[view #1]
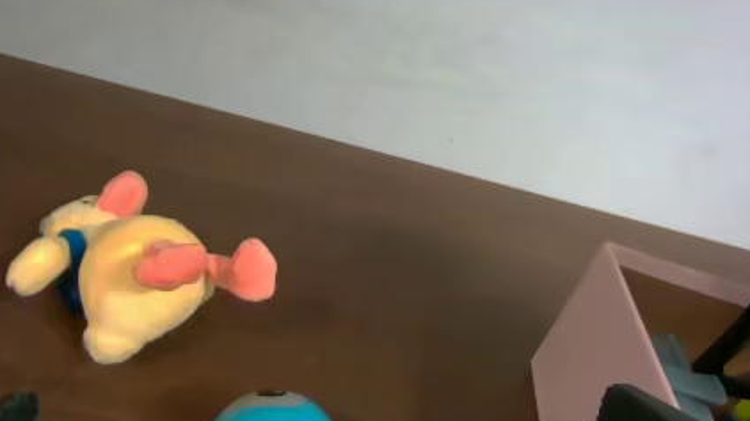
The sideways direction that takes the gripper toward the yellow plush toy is left.
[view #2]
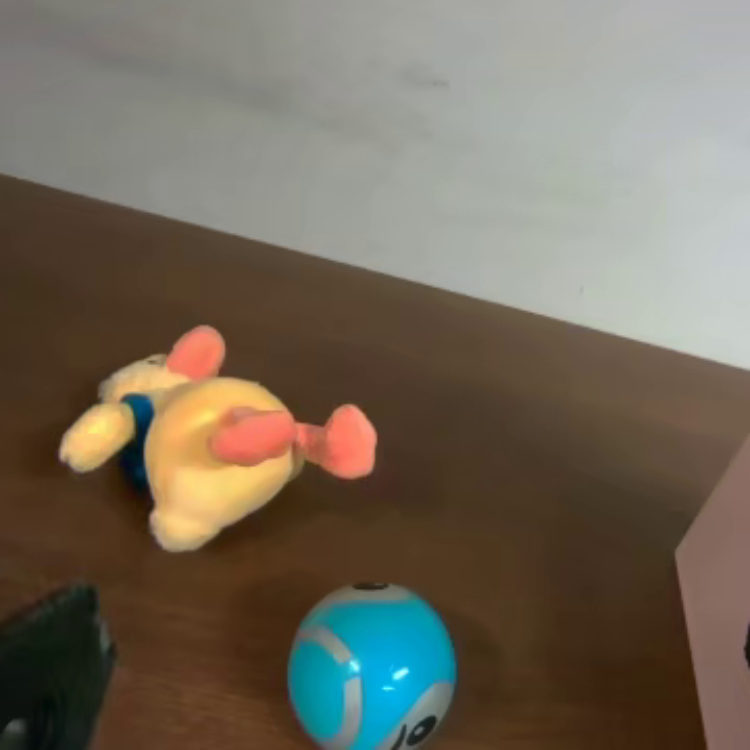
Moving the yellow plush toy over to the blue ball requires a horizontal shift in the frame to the right.
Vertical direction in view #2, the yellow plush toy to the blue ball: down.
